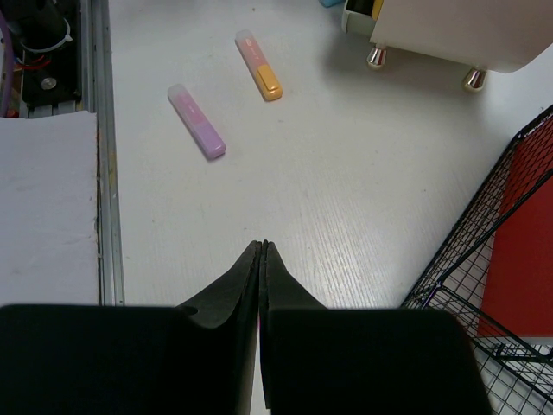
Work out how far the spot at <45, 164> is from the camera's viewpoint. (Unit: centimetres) 39.8 centimetres.
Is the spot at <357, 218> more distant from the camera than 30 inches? No.
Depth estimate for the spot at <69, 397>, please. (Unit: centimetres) 2.9 centimetres.
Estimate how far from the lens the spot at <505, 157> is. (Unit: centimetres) 39.5 centimetres.
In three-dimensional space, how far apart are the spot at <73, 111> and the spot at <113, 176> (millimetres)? 117 millimetres.
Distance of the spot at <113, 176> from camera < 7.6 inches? No.
